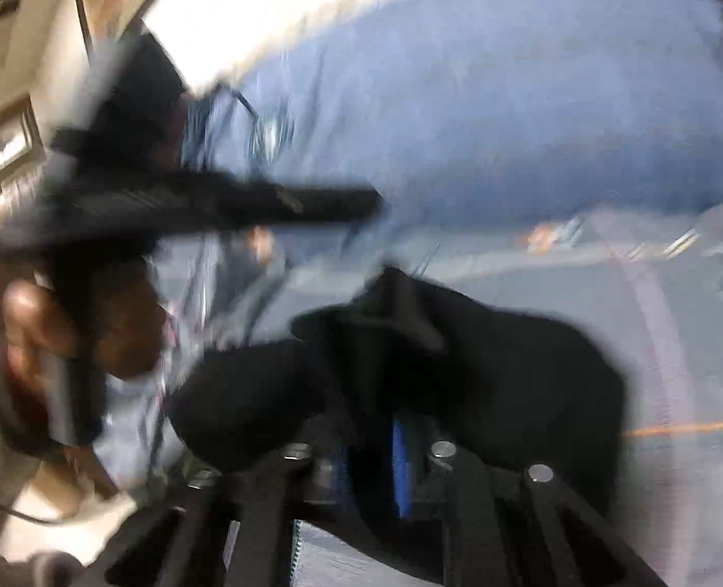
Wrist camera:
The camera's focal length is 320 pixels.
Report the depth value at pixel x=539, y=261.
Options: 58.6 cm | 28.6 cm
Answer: 28.6 cm
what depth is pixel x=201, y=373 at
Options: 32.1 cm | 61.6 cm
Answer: 32.1 cm
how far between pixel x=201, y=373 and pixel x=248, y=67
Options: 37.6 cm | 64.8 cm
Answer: 64.8 cm
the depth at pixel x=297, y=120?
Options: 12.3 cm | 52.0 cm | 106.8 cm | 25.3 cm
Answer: 52.0 cm
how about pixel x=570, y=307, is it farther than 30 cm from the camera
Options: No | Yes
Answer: No
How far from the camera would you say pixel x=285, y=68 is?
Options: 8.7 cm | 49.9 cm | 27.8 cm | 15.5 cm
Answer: 49.9 cm
